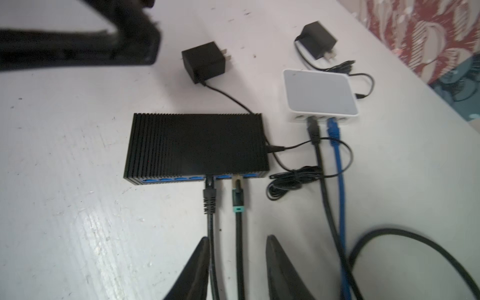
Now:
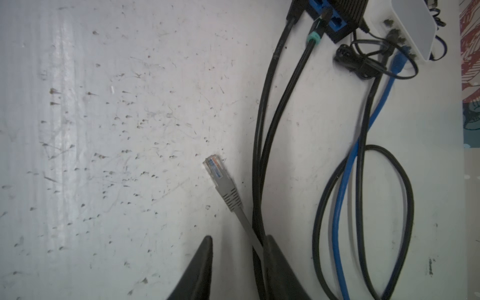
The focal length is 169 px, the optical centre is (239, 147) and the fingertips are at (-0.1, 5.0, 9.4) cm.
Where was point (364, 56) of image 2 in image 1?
[293, 173]
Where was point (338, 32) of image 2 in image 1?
[258, 174]
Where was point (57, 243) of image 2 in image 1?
out of view
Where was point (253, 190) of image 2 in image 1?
out of view
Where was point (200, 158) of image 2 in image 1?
out of view
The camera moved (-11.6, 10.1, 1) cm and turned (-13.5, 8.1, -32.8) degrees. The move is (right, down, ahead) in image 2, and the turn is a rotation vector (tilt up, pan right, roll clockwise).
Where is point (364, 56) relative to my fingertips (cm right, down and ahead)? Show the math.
Same point in image 1: (293, 173)
Lens distortion: small
With the camera's turn undone = (293, 173) rotated by (13.5, -8.1, 32.8) degrees = (257, 152)
Shift in x = 257 - 364 = -107 px
Pixels from centre = 257 - 239 = 18 px
Depth = (focal length * move right - pixels from centre * move ahead) / shift = (169 * (-11.6) - 18 * 1) / (-107) = (-1960.4 - 18) / (-107) = -1978.4 / (-107) = 18.5 cm
Right of the camera ≈ 13.8 cm
Down from the camera ≈ -9.3 cm
Offset = (right, down, depth) - fingertips = (13.8, -9.3, 18.5) - (-0.1, 5.0, 9.4) = (13.9, -14.3, 9.1) cm
Is that point where the fingertips would close? no
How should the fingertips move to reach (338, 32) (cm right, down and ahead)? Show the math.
Same point in image 1: (258, 174)
Lens distortion: small
With the camera's turn undone = (258, 174) rotated by (13.5, -8.1, 32.8) degrees = (229, 135)
Shift in x = 229 - 338 = -109 px
Pixels from centre = 229 - 239 = -10 px
Depth = (focal length * move right - pixels from centre * move ahead) / shift = (169 * (-11.6) - (-10) * 1) / (-109) = (-1960.4 - (-10)) / (-109) = -1950.4 / (-109) = 17.9 cm
Right of the camera ≈ 10.6 cm
Down from the camera ≈ -11.5 cm
Offset = (right, down, depth) - fingertips = (10.6, -11.5, 17.9) - (-0.1, 5.0, 9.4) = (10.7, -16.5, 8.5) cm
Is that point where the fingertips would close? no
